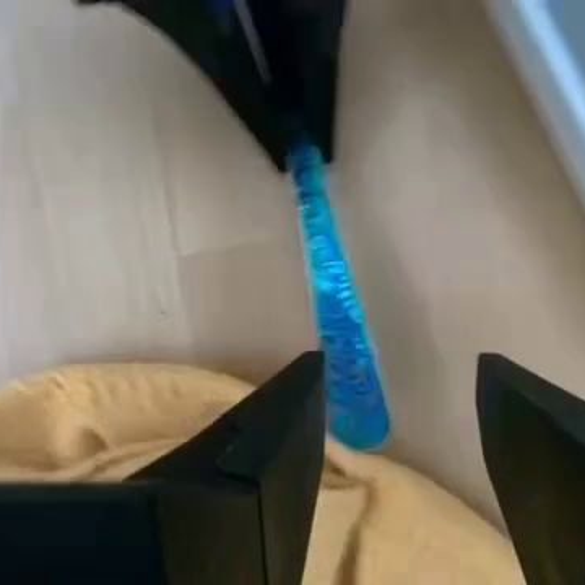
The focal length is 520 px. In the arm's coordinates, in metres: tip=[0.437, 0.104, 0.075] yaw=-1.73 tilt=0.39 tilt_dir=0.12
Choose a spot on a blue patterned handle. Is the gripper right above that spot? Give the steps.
Blue patterned handle: pixel (358, 408)
Spot straight below the gripper: (411, 348)
Offset right in the image ≈ -0.015 m
Offset up in the image ≈ -0.018 m
Image right, in the arm's axes = (cos(yaw), sin(yaw)) = (cos(-1.73), sin(-1.73)) = (-0.159, -0.987)
Image up, in the arm's axes = (-sin(yaw), cos(yaw)) = (0.987, -0.159)
Move = offset right * image right + offset up * image up = -0.015 * (-0.159, -0.987) + (-0.018) * (0.987, -0.159) = (-0.015, 0.018) m
Target = tip + move = (0.437, 0.104) + (-0.015, 0.018) = (0.422, 0.122) m
Distance to move = sqrt((-0.015)^2 + 0.018^2) = 0.023 m
Lined up (within 0.02 m)? 0.023 >= 0.02, so no
